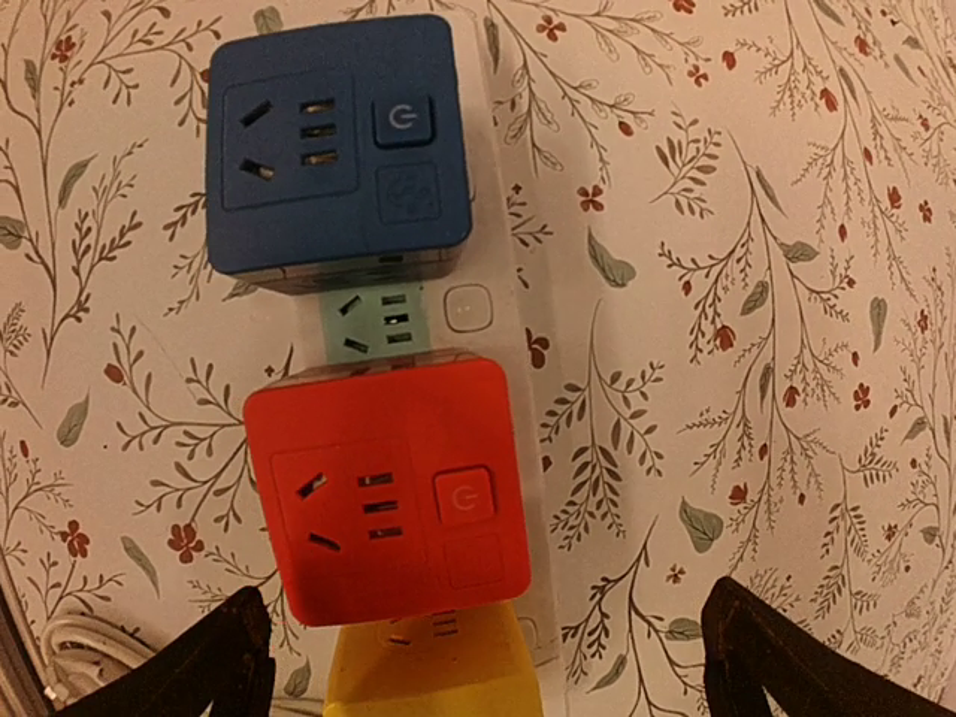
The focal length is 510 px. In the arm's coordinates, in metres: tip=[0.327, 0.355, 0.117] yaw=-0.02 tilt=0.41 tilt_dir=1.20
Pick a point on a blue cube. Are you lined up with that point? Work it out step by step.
Blue cube: pixel (336, 142)
Where the gripper would land: (474, 578)
Gap right in the image ≈ -0.028 m
Gap up in the image ≈ 0.098 m
Image right, in the arm's axes = (cos(yaw), sin(yaw)) = (cos(-0.02), sin(-0.02)) = (1.000, -0.020)
Image up, in the arm's axes = (-sin(yaw), cos(yaw)) = (0.020, 1.000)
Move = gap right × image right + gap up × image up = -0.028 × (1.000, -0.020) + 0.098 × (0.020, 1.000) = (-0.026, 0.099) m
Target = tip + move = (0.327, 0.355) + (-0.026, 0.099) = (0.301, 0.454) m
Distance to move = √((-0.026)² + 0.099²) = 0.102 m
Lined up (within 0.02 m)? 0.102 ≥ 0.02, so no
